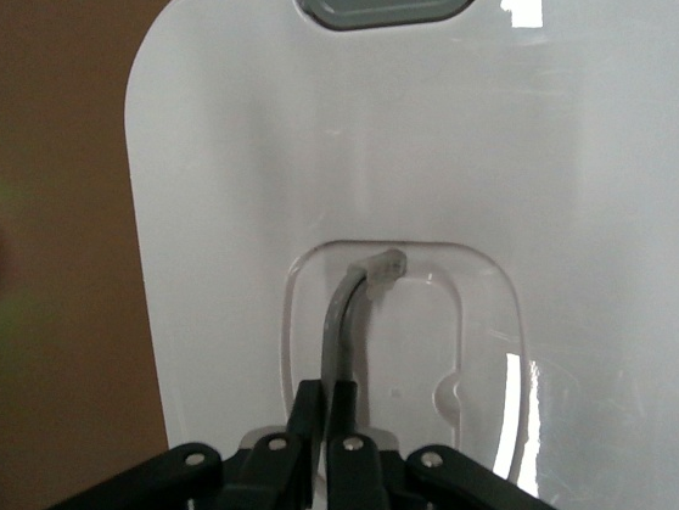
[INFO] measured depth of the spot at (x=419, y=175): 225 millimeters
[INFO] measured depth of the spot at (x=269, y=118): 241 millimeters
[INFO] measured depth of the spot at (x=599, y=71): 192 millimeters
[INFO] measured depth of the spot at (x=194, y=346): 285 millimeters
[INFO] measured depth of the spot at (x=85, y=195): 480 millimeters
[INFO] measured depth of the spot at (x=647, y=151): 191 millimeters
